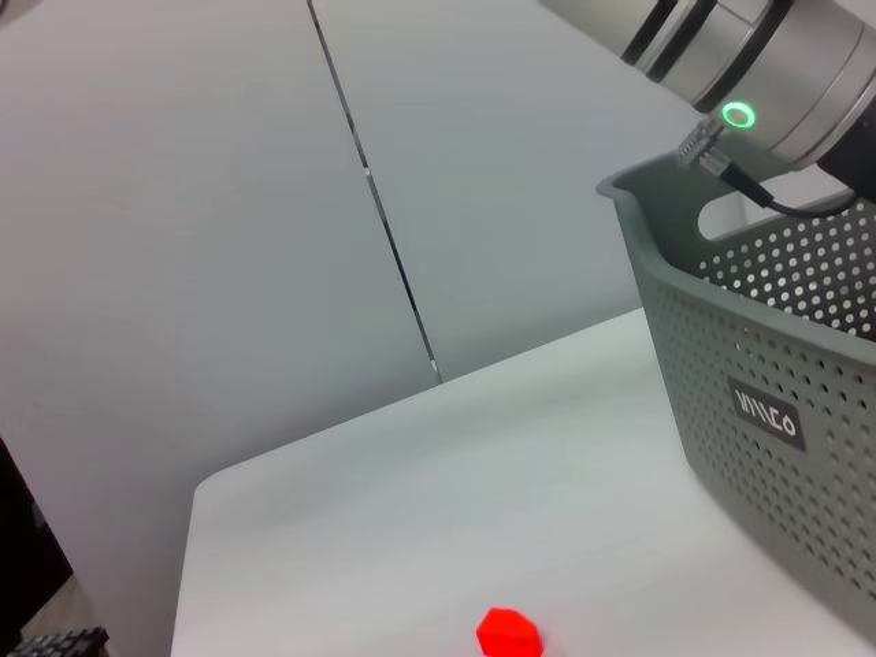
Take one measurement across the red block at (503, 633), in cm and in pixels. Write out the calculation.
Real span ≈ 3.3 cm
Edge pixels: (477, 633), (537, 633)
Span in the image = 537 - 477 = 60 px
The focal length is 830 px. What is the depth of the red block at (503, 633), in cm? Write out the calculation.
Depth = focal length · real span / span in the image = 830 · 3.3 / 60 = 45.6 cm
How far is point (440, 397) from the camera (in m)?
0.80
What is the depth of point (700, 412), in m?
0.46
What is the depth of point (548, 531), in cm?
52.9
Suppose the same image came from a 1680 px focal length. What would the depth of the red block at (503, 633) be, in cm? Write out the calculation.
Depth = focal length · real span / span in the image = 1680 · 3.3 / 60 = 92.4 cm
